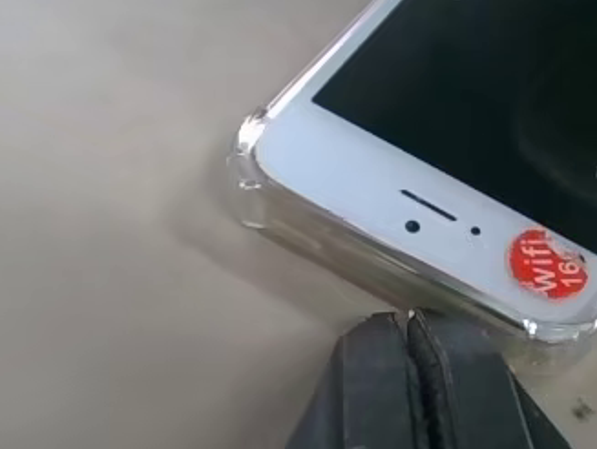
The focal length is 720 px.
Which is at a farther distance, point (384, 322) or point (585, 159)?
point (585, 159)

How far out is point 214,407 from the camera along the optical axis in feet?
0.31

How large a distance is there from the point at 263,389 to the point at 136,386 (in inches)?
0.67

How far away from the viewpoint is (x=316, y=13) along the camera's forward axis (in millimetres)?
140

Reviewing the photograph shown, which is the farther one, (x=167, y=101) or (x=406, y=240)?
(x=167, y=101)

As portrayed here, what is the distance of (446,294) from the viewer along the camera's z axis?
0.334ft

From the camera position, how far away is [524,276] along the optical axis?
0.336 ft

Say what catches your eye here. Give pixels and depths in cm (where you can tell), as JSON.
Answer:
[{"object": "red sticker", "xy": [550, 261], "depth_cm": 10.4}, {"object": "clear plastic phone case", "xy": [249, 190]}]

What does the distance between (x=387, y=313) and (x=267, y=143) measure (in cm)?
3.2

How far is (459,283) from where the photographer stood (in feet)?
0.33

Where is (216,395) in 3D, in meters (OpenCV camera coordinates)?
(-0.011, 0.023, 0.096)

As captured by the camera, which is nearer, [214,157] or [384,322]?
[384,322]

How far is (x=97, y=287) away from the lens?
0.344 feet

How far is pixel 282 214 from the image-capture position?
0.11m

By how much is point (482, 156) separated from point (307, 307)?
3.7 centimetres

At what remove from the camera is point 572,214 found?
109mm

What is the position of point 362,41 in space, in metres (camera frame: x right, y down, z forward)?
(0.011, -0.031, 0.127)

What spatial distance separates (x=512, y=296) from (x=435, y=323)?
0.057 feet
